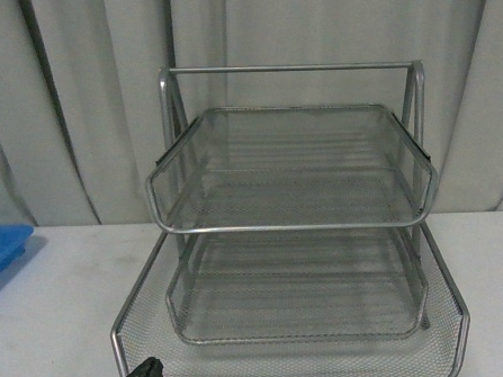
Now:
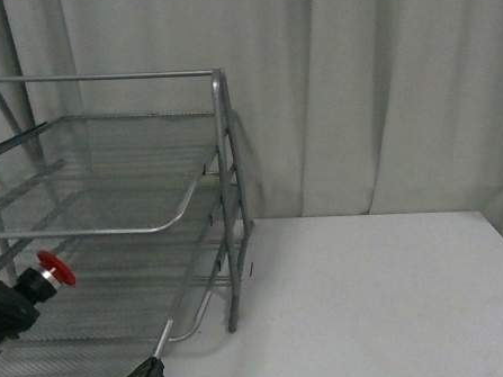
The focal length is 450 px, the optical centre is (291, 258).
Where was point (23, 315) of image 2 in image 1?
moved
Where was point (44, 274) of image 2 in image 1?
moved
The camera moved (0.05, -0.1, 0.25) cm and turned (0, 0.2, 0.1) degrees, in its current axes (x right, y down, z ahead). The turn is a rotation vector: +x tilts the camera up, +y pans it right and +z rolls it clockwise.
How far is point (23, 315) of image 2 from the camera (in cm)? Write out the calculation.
Match in image 1: it moved, so can't triangulate
Estimated depth ≈ 33.5 cm
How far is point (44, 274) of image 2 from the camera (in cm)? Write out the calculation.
Match in image 1: it moved, so can't triangulate
Estimated depth ≈ 36.5 cm
